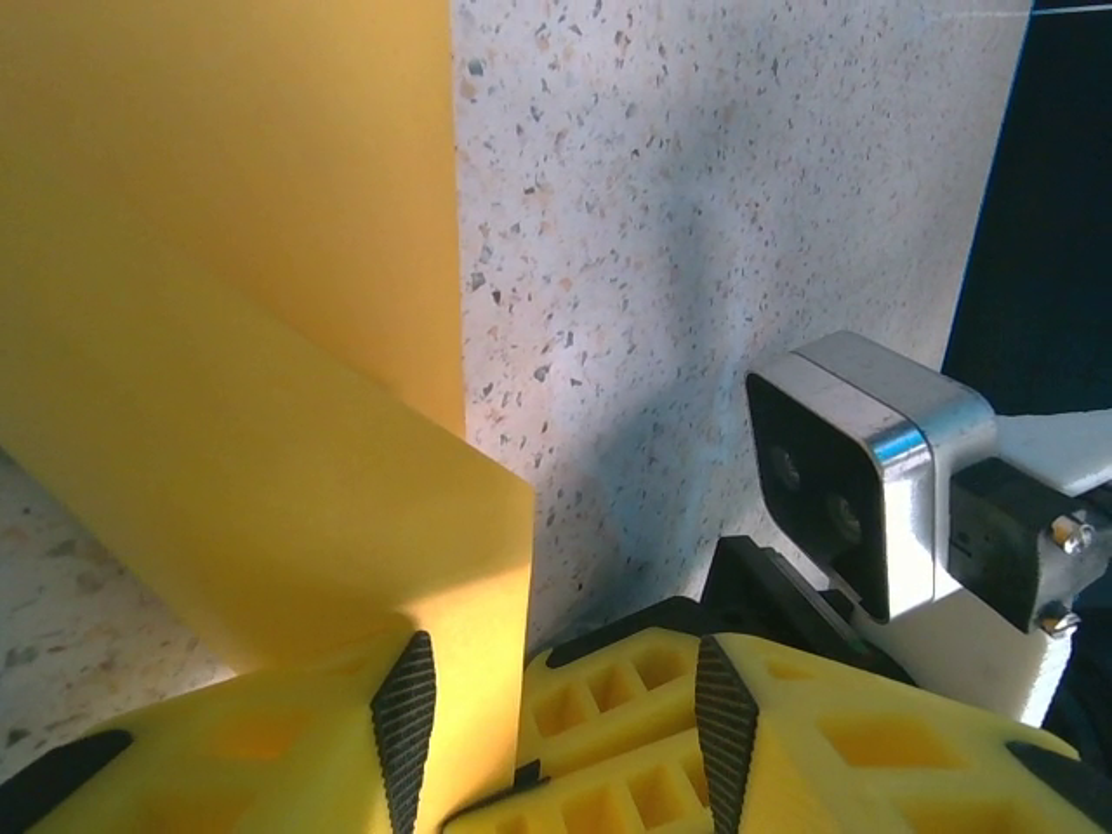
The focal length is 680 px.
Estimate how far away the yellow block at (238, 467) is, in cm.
8.2
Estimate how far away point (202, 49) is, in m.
0.071
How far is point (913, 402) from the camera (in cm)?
11.0
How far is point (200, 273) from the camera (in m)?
0.074
